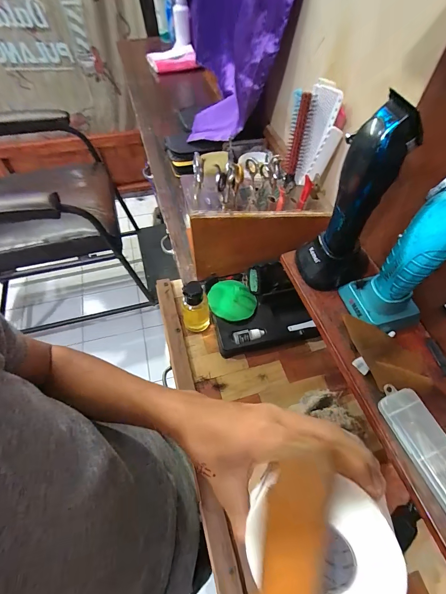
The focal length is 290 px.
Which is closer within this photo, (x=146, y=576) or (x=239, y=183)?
(x=146, y=576)

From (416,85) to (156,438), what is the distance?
20.79 inches

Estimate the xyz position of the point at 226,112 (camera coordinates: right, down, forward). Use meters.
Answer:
(0.008, -0.398, 0.648)

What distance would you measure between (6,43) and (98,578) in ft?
7.762

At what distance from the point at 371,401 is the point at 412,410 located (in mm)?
36

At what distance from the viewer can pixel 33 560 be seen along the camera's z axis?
0.167 meters

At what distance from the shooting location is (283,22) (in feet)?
1.505

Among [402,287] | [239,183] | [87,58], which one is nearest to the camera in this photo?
[402,287]

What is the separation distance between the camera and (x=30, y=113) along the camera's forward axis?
1162 mm

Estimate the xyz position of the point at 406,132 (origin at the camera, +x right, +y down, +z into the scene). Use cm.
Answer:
(15.3, -13.5, 24.0)

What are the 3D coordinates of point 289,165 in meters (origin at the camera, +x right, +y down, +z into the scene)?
(0.101, -0.197, 0.444)

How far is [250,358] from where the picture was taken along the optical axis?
0.439 meters

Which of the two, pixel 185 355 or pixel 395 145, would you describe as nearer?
pixel 395 145

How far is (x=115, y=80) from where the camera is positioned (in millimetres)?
1958

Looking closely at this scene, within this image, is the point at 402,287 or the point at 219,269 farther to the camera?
the point at 219,269

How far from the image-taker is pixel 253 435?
206 millimetres

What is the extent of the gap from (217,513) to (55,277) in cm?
175.6

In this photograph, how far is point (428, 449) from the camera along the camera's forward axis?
0.823ft

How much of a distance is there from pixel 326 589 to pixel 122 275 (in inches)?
67.81

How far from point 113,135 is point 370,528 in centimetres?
214.9

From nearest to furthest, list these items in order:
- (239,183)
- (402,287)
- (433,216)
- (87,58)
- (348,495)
(348,495) < (433,216) < (402,287) < (239,183) < (87,58)

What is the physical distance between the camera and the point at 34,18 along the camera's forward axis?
161.1 centimetres

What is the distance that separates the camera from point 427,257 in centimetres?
25.7
